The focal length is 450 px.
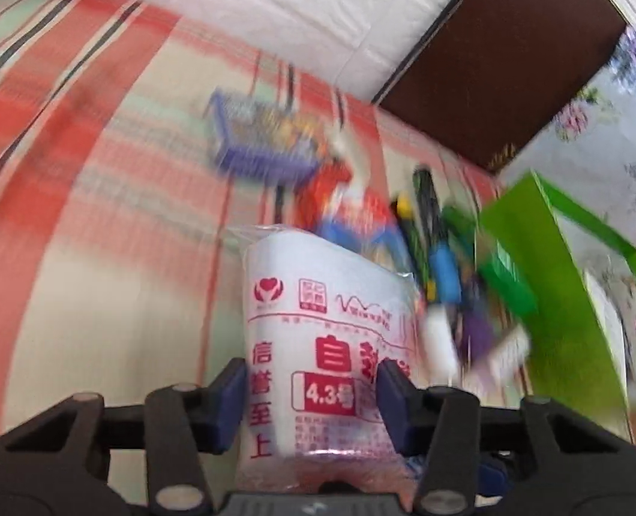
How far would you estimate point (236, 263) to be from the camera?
0.700ft

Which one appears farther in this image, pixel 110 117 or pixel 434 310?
pixel 434 310

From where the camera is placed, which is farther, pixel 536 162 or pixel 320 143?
pixel 536 162

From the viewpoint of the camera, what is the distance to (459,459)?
6.9cm

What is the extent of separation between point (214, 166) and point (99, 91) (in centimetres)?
8.3

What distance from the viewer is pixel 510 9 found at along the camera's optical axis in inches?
13.38

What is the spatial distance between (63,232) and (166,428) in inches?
5.03

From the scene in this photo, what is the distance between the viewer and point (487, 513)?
0.185 ft

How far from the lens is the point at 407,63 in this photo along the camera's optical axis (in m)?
0.396

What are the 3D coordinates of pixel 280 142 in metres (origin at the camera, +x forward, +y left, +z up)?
(0.258, 0.022, 0.068)

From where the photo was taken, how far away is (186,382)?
0.166 meters

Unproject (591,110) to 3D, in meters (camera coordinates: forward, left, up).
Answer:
(0.409, -0.302, 0.164)

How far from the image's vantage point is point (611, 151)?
0.454 metres

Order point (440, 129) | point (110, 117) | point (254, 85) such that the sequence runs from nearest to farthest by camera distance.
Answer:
point (110, 117) < point (254, 85) < point (440, 129)

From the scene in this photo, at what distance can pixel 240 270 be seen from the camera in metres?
0.212

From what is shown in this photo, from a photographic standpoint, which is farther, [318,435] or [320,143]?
[320,143]

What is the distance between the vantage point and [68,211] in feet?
0.575

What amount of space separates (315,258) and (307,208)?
0.310 ft

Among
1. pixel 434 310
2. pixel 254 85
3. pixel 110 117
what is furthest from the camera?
pixel 254 85

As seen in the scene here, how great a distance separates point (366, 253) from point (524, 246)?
0.156 meters

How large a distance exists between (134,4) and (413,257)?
0.971ft

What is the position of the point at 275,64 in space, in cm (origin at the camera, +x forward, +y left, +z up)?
(36.0, 3.6, 16.7)

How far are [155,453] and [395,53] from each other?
412mm
